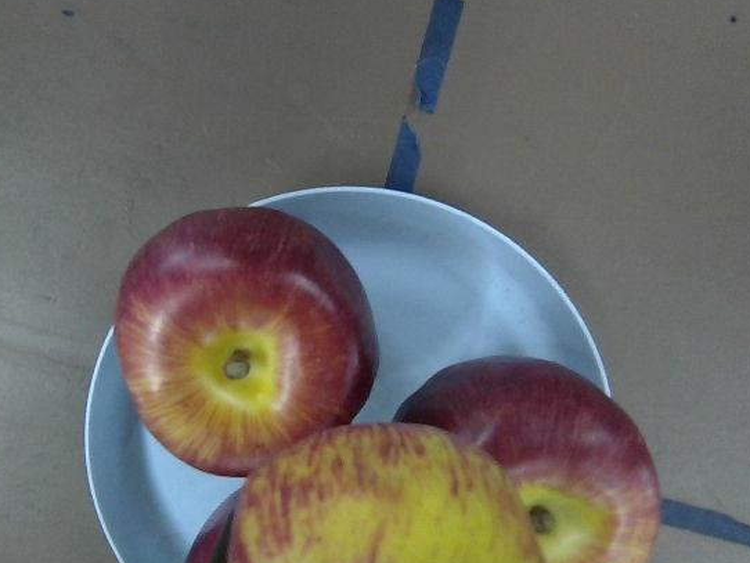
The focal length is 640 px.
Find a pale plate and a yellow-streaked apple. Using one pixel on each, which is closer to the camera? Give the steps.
Pale plate: pixel (480, 284), depth ≈ 22.2 cm
Yellow-streaked apple: pixel (386, 533), depth ≈ 10.8 cm
Depths: 10.8 < 22.2
Closer: yellow-streaked apple
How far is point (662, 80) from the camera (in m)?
0.219
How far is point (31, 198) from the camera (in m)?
0.233
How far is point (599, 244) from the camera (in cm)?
22.8
